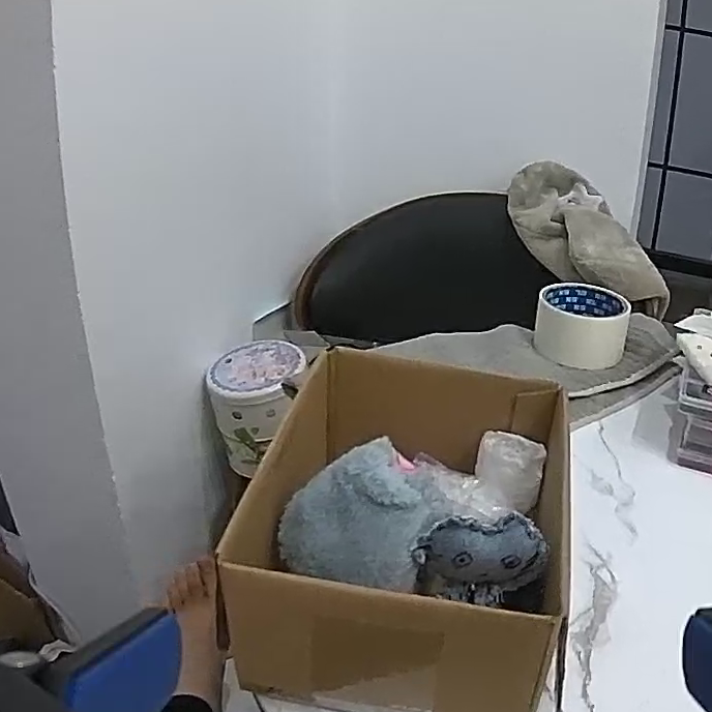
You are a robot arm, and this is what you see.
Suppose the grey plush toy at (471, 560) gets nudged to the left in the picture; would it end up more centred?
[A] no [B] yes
B

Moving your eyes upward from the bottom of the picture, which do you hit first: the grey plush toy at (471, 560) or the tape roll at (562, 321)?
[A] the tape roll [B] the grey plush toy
B

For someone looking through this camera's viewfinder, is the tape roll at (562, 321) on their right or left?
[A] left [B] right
B

